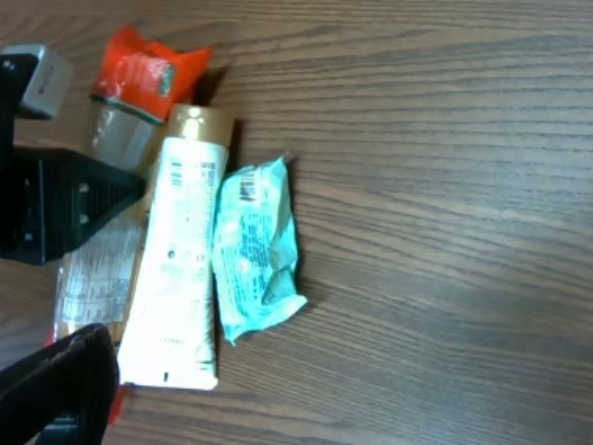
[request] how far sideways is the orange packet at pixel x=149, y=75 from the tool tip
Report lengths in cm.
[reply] Left by 16.1 centimetres.
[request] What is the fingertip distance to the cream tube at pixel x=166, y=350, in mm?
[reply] 331 millimetres.
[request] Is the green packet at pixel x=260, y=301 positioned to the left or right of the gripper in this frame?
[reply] Left.
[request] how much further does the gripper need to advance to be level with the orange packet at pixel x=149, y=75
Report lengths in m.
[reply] 0.306 metres.
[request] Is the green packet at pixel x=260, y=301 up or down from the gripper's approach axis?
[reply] Down.
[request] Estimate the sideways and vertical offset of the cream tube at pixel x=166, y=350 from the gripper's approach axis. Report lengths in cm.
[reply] Left by 14.4 centimetres, down by 20.9 centimetres.
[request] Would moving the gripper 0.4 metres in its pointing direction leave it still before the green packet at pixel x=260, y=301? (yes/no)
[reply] No.
